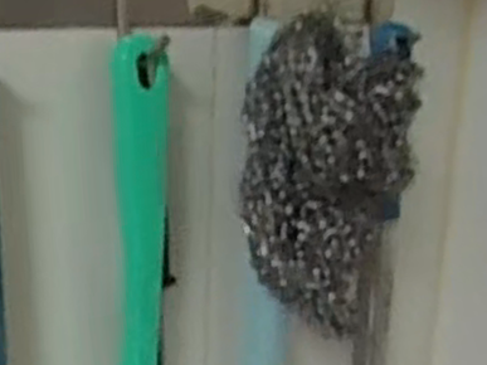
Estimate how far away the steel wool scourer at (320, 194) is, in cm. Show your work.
Endpoints: (408, 44), (304, 320)
True size: about 12.7 cm
Size in pixels = sqrt((408 - 304)^2 + (320 - 44)^2) = 295 px
Focal length: about 960 px
Depth = focal length * true size / size in pixels = 960 * 12.7 / 295 = 41.3 cm
